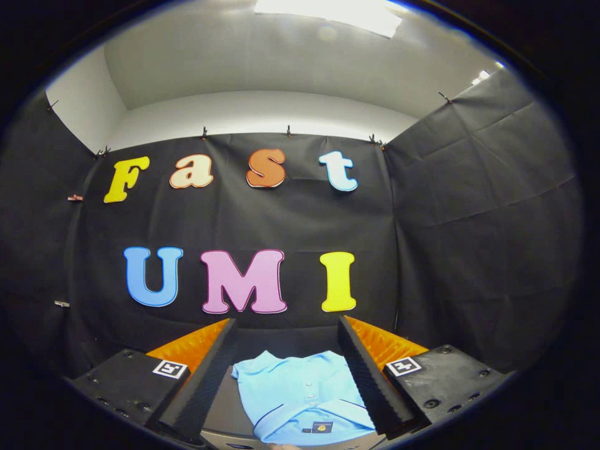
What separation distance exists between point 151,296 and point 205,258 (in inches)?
13.32

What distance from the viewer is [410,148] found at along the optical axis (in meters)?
1.032

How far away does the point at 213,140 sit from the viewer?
1.049m

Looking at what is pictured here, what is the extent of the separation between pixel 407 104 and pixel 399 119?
0.314m

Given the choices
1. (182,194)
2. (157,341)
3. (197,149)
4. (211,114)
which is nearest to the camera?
(157,341)

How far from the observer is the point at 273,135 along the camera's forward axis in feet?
3.713

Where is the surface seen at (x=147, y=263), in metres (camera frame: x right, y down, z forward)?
(-0.685, 0.193, 0.725)

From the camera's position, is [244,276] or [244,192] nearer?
[244,276]

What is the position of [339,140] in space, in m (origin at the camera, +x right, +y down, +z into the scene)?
(0.260, -0.621, 1.203)

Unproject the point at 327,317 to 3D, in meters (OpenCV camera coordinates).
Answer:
(0.123, 0.450, 0.783)

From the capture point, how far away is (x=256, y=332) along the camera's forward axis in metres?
0.709

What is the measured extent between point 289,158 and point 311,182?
20.8 cm

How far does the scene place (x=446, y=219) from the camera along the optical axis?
2.441ft

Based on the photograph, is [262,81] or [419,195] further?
[262,81]

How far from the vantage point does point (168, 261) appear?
752mm

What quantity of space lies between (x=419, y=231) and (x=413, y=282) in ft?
0.908

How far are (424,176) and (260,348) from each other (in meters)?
1.212

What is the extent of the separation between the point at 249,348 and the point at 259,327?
0.118 m

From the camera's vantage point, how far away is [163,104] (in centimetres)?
163.6

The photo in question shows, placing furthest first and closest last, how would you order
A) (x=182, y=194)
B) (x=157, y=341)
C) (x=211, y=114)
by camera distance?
(x=211, y=114)
(x=182, y=194)
(x=157, y=341)

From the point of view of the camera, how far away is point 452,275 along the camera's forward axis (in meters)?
0.642

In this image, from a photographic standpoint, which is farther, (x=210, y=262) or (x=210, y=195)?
(x=210, y=195)

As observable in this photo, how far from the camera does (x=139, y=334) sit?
1.883 feet
